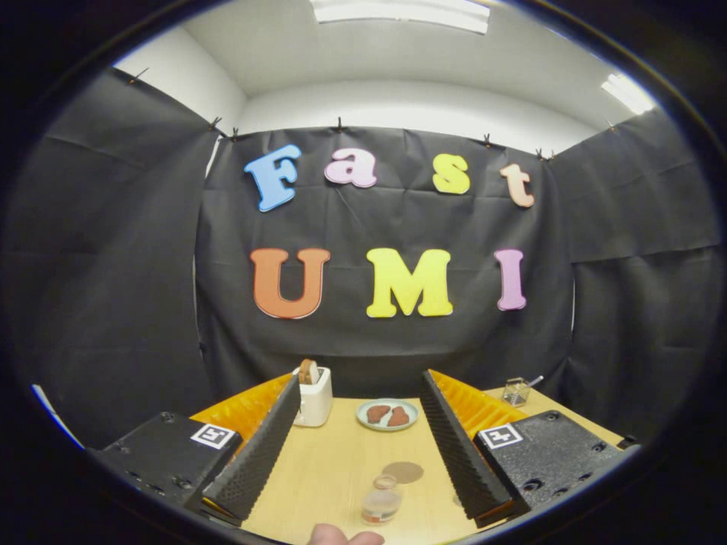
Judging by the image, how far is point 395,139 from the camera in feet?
3.287

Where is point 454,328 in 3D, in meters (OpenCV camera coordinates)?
(0.354, 0.244, 0.893)

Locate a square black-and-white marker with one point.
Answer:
(214, 435)

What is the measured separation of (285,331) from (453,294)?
2.184 ft

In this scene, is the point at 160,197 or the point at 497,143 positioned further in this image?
the point at 497,143

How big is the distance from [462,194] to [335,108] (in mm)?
914

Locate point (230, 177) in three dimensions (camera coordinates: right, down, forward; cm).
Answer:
(-61.1, -51.1, 95.1)

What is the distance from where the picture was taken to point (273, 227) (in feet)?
3.073

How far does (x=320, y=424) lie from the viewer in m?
0.572

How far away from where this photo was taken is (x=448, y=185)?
981mm

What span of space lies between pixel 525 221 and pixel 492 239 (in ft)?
0.778

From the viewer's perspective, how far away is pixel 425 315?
0.903m

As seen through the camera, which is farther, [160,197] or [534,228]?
[534,228]

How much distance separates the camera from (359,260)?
928 mm

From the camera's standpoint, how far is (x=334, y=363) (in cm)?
85.3

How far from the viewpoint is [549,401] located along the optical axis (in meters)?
0.591

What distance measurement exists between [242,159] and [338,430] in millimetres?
1318
